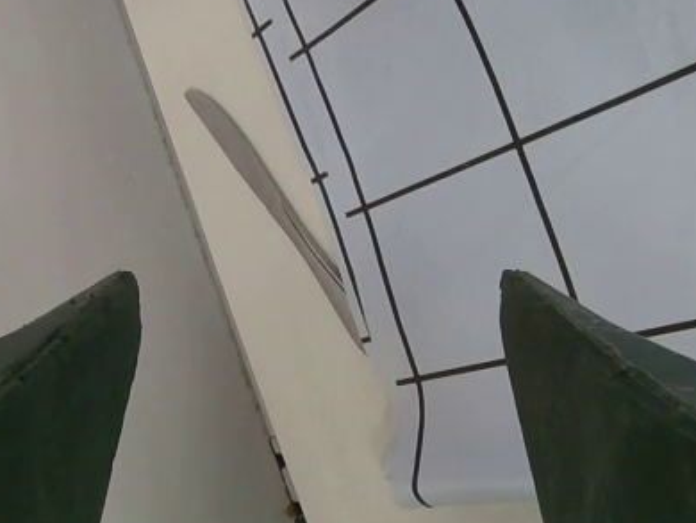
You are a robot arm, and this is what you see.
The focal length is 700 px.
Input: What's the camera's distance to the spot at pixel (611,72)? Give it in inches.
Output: 9.7 in
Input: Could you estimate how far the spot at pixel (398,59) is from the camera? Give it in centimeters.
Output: 30.2 cm
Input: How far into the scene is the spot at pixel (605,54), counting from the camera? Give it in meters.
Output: 0.245 m
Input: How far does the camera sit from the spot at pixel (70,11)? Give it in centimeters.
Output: 47.4 cm
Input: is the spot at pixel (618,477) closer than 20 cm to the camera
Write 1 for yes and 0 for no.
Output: 1
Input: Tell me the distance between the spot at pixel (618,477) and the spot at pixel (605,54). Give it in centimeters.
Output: 19.2 cm
